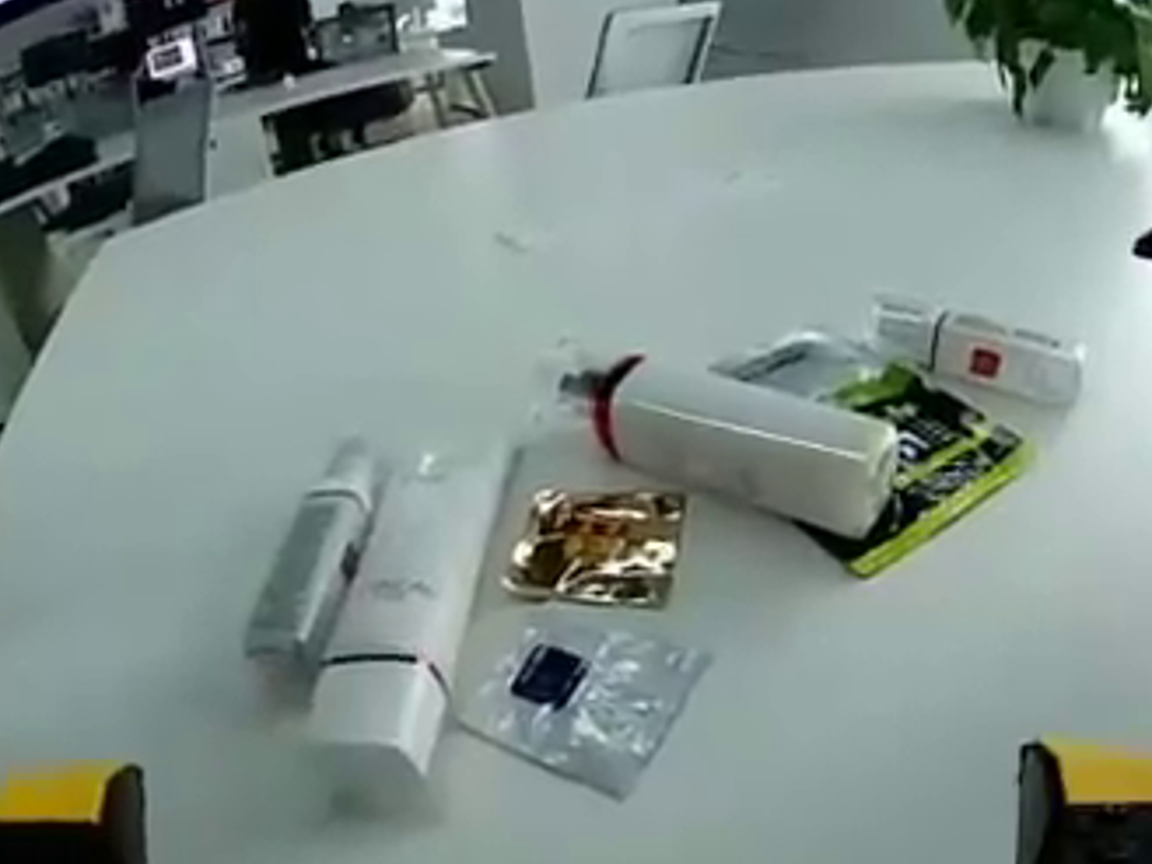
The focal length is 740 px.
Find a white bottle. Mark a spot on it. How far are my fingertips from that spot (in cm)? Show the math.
Where the fingertips would meet: pixel (567, 706), depth ≈ 12.4 cm
White bottle: pixel (814, 459), depth ≈ 27.3 cm
Forward = object depth - fingertip depth = 27.3 - 12.4 = 14.9 cm
Right of the fingertips ≈ 9.1 cm
Down from the fingertips ≈ -3.6 cm
Total distance = √(forward² + right² + down²) = √(14.9² + 9.1² + (-3.6)²) = 17.8 cm
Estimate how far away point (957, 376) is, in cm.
35.6
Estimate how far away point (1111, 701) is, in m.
0.191
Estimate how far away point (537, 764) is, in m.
0.215
